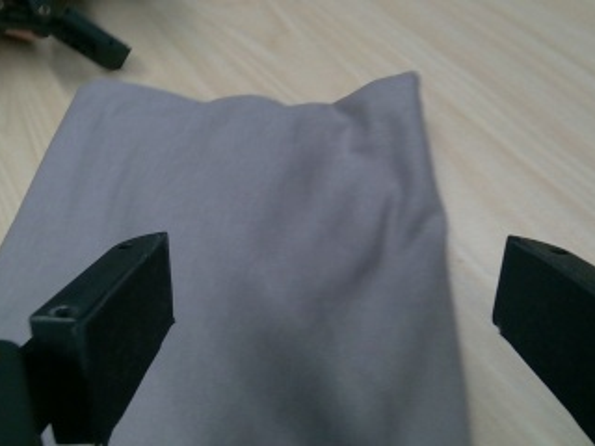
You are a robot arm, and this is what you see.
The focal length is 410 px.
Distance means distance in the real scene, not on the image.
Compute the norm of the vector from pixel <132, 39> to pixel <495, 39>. 24.4 cm
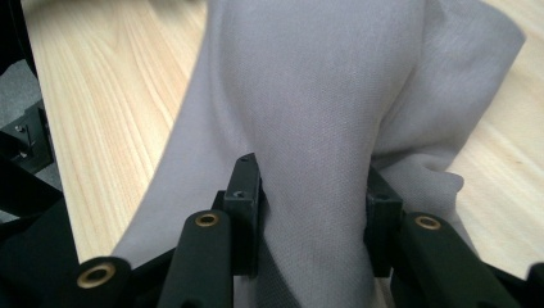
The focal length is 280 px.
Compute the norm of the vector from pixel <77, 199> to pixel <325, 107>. 17.3 cm
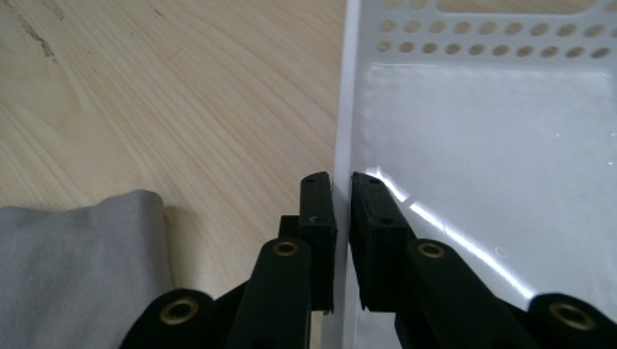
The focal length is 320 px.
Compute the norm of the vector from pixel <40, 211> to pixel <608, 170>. 31.4 cm
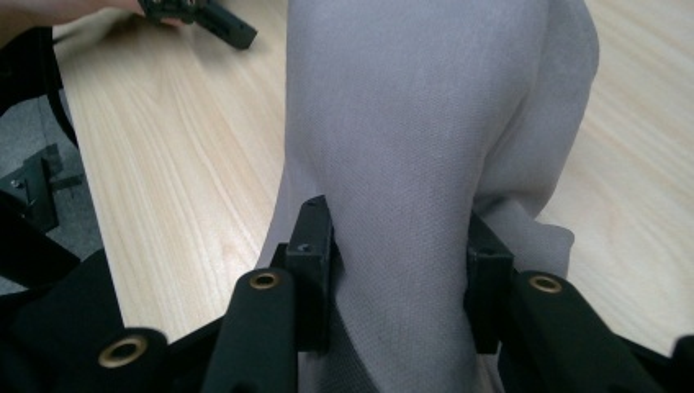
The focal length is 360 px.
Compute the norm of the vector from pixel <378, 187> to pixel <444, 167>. 1.4 cm
